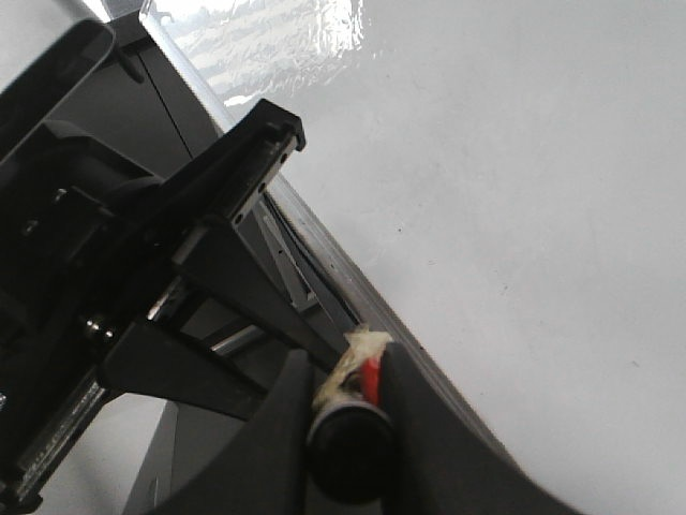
How far is the point at <6, 182> from where the picture was taken, in mm?
155
How much extra distance from the camera does the point at <626, 105> have compared with the point at <41, 62>, in mm?
77
Tell which is farther away: the point at <227, 399> or the point at <218, 191>.
point at <218, 191>
